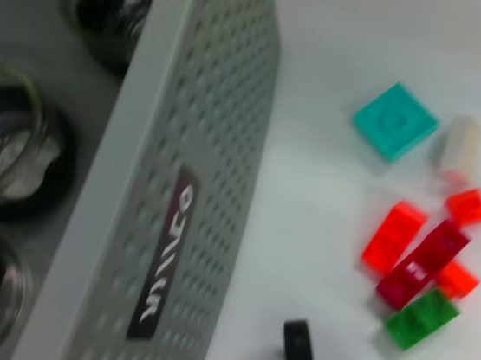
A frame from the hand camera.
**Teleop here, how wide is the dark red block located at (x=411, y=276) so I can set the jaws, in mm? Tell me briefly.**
14 mm wide.

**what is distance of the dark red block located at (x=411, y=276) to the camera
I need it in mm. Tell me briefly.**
I'd say 255 mm.

